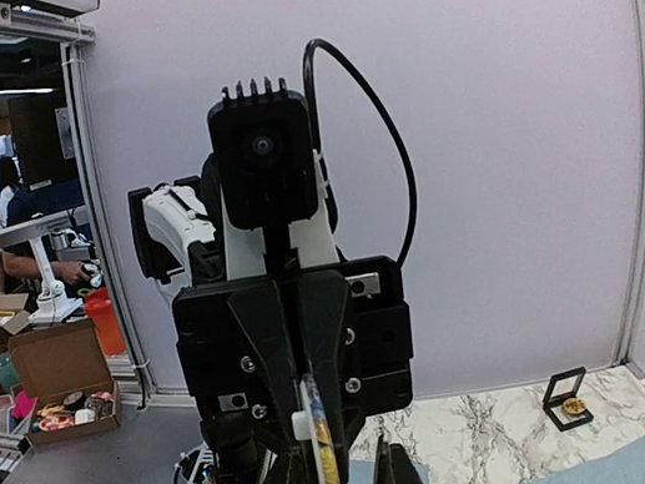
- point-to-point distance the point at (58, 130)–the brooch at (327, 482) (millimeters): 963
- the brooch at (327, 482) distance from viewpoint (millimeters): 79
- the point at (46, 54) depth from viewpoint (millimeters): 4021
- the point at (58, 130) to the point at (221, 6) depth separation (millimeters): 170
